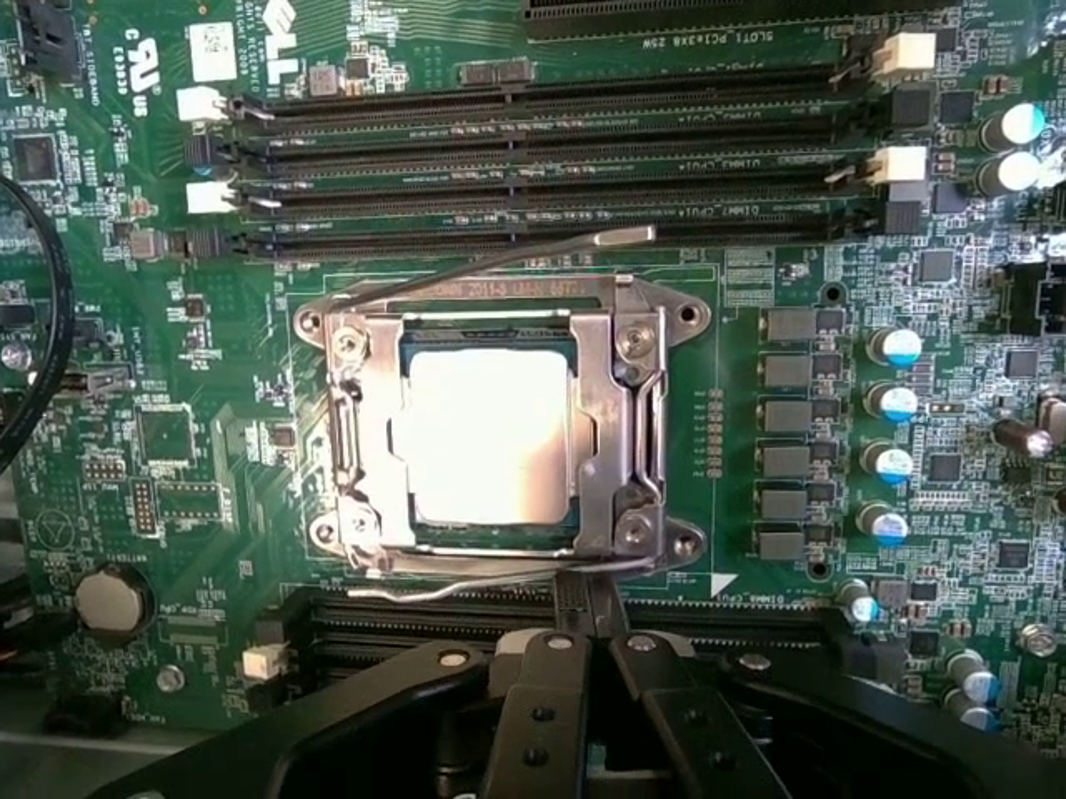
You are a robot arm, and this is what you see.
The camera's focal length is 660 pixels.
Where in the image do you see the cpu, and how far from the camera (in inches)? (495, 436), 6.2 inches
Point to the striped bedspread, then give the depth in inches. Not in the image
